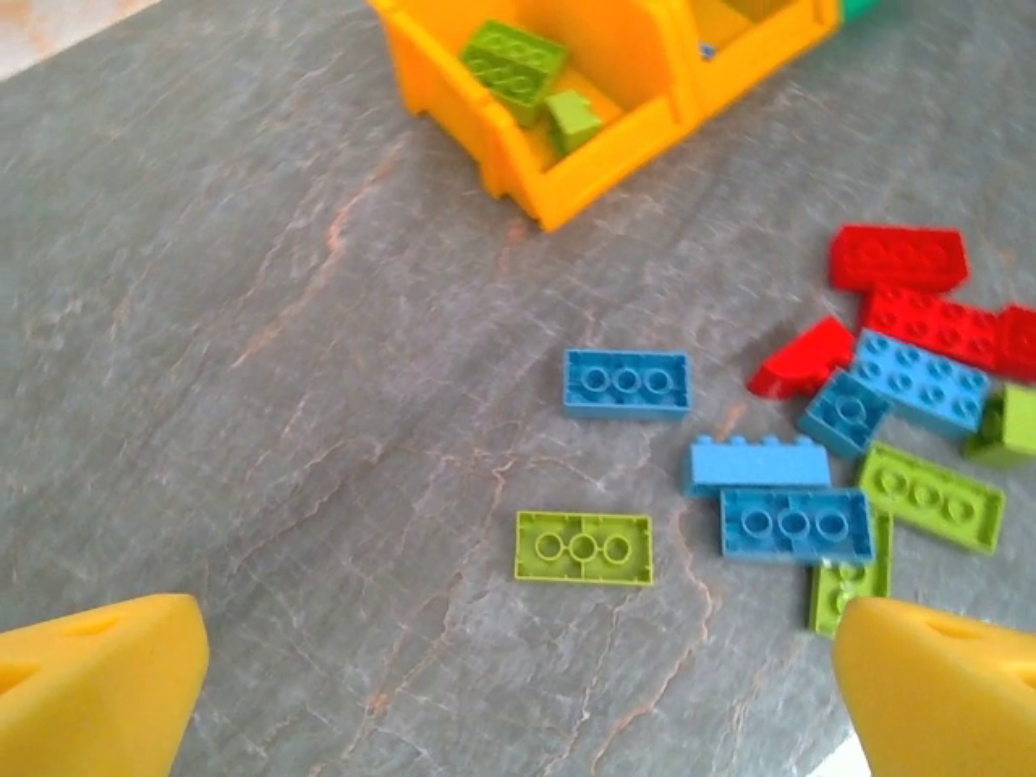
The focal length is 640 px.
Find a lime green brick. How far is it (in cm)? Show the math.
Position in the image: (559, 546)
Edge pixels: (517, 546), (651, 550)
Apparent size = sqrt((651 - 517)**2 + (550 - 546)**2) = 134 px
Real size ~ 6.6 cm
Depth = focal length * real size / apparent size = 640 * 6.6 / 134 = 31.5 cm
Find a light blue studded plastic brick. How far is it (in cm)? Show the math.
Position in the image: (771, 525)
Edge pixels: (797, 491), (797, 562)
Apparent size = 562 - 491 = 71 px
Real size ~ 3.3 cm
Depth = focal length * real size / apparent size = 640 * 3.3 / 71 = 29.7 cm
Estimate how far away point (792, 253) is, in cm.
37.6
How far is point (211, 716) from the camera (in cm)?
30.2
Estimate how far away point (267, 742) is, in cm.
29.6
